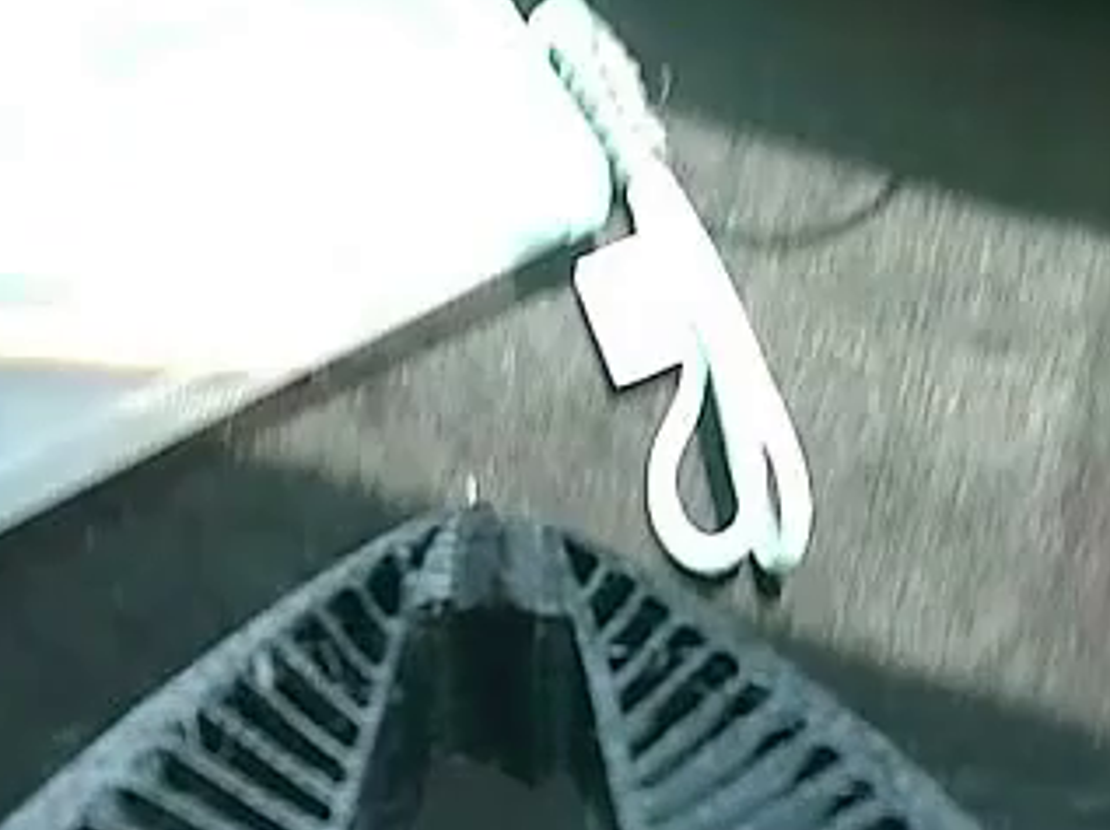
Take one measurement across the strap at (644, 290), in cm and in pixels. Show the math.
Actual size ≈ 3.5 cm
Endpoints: (581, 310), (721, 266)
Size in the image = sqrt((721 - 581)^2 + (310 - 266)^2) = 147 px
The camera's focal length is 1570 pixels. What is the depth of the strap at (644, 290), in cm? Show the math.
Depth = focal length * actual size / size in the image = 1570 * 3.5 / 147 = 37.4 cm
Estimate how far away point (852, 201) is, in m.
0.387
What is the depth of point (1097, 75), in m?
0.405
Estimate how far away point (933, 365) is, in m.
0.375
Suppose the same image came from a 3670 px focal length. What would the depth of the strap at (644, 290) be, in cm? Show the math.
Depth = focal length * actual size / size in the image = 3670 * 3.5 / 147 = 87.4 cm
